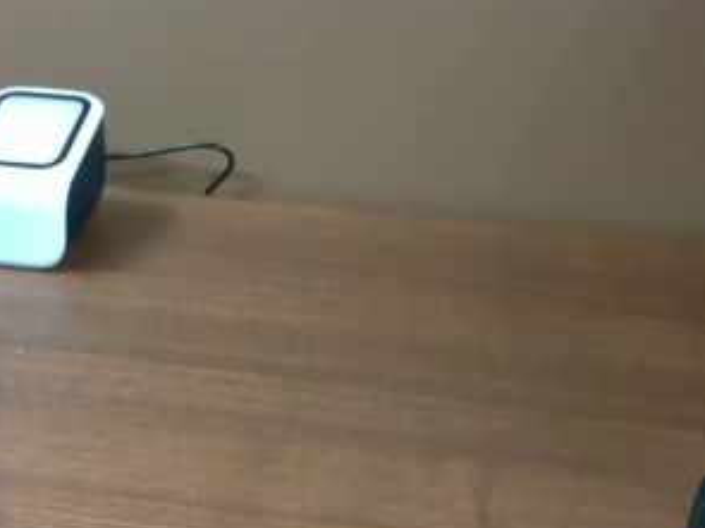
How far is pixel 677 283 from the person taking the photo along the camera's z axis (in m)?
0.559

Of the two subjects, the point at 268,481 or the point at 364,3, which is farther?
the point at 364,3

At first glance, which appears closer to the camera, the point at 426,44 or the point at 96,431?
the point at 96,431

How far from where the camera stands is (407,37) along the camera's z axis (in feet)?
1.883

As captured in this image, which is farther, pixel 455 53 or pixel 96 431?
pixel 455 53

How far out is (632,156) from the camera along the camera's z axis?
610 mm

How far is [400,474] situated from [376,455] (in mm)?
16

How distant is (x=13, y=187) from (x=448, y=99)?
0.321m

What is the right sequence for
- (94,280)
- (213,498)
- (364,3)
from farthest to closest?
(364,3) → (94,280) → (213,498)

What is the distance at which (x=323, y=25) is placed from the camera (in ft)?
1.879

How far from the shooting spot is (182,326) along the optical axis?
45.9 cm

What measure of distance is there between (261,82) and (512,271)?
23.8 cm

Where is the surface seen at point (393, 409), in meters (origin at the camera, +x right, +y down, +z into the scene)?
(0.020, 0.075, 0.409)

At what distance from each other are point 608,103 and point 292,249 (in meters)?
0.264

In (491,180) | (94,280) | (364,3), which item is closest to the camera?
(94,280)

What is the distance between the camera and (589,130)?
0.602 metres

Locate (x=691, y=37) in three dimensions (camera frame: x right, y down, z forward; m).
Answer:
(0.245, -0.165, 0.566)

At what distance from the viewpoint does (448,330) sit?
0.479m

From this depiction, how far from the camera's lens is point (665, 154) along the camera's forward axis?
60.8 centimetres

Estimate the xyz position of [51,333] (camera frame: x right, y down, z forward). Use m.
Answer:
(-0.173, 0.040, 0.439)

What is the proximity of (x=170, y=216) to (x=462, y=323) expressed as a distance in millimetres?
239

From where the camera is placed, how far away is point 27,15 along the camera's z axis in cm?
57.8

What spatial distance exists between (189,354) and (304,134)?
0.243 m
